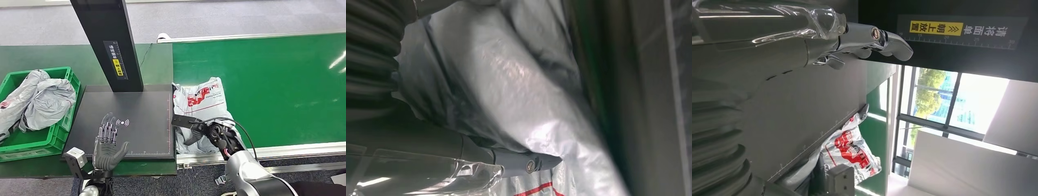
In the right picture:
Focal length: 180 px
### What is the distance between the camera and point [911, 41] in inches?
The depth is 13.9 inches.

